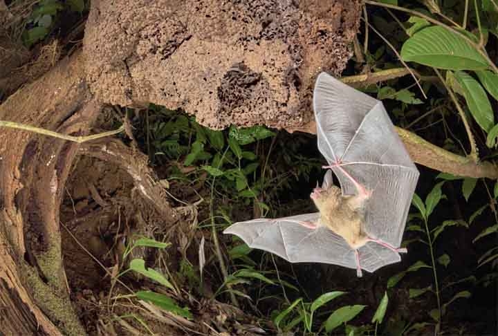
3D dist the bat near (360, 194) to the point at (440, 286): 34 centimeters
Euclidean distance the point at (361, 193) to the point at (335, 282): 32 centimeters
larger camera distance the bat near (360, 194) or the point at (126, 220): The point at (126, 220)
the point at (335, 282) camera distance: 112 centimeters
